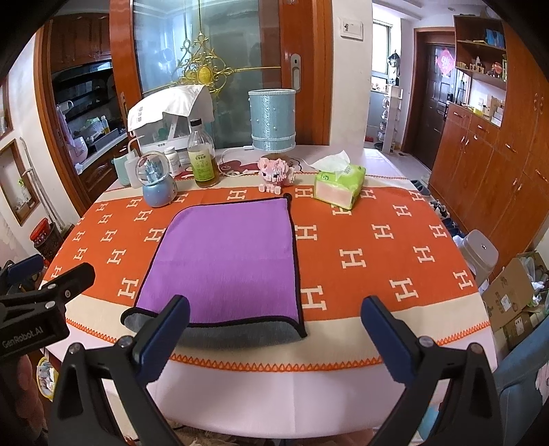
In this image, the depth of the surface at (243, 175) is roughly 61 cm.
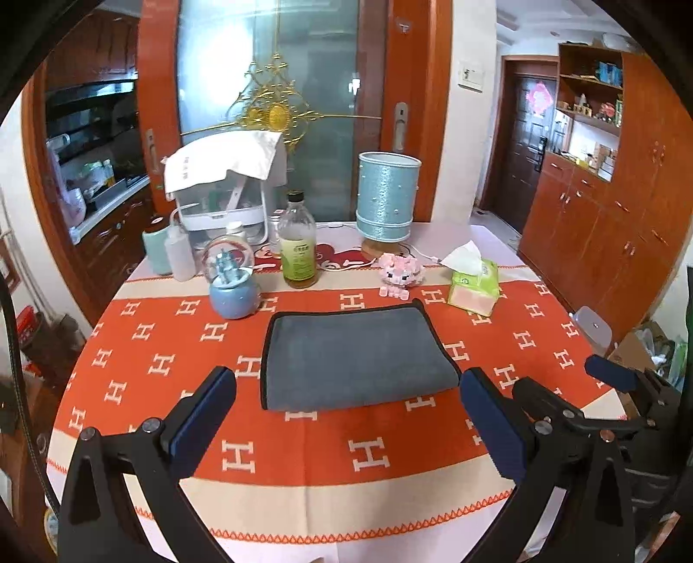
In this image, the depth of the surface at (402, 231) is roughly 58 cm.
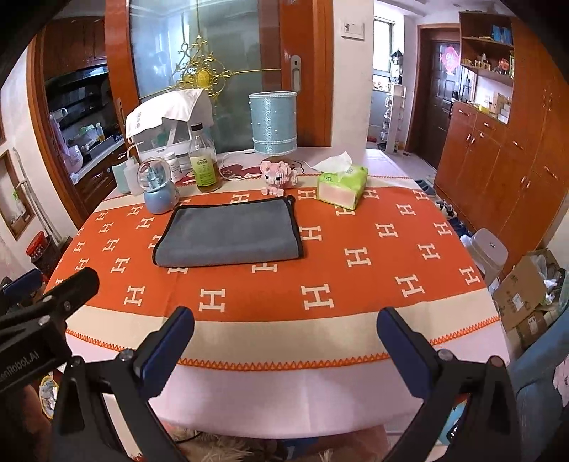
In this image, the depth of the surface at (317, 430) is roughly 20 cm.
